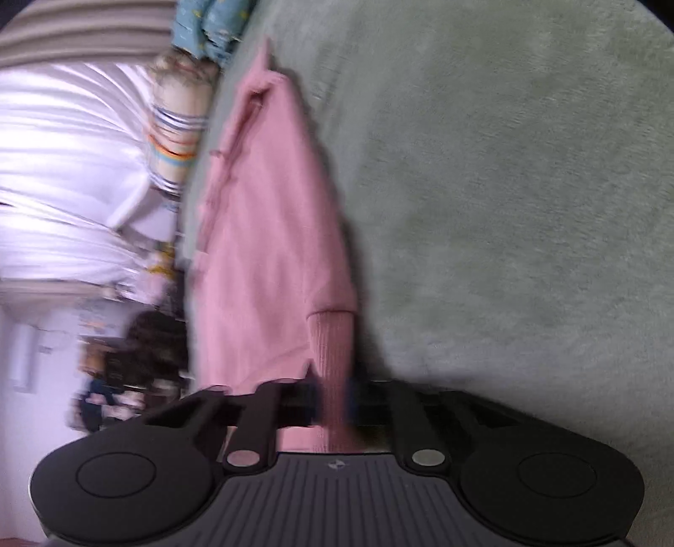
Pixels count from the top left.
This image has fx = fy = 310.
What depth would a depth sensor at the camera report for the point at column 497, row 355?
8.5 centimetres.
What distance separates the point at column 159, row 150 from the camera?
118.5 centimetres.
Say the depth of the point at column 110, row 304.
250.0 centimetres.
Check if the point at column 80, row 355 is closer to camera than the point at column 159, row 346. Yes or no?
No.
